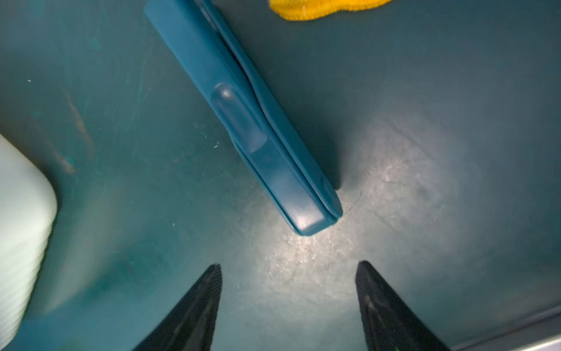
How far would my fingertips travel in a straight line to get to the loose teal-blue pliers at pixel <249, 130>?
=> 0.072 m from the fingertips.
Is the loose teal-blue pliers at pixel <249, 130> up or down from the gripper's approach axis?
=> You'd move up.
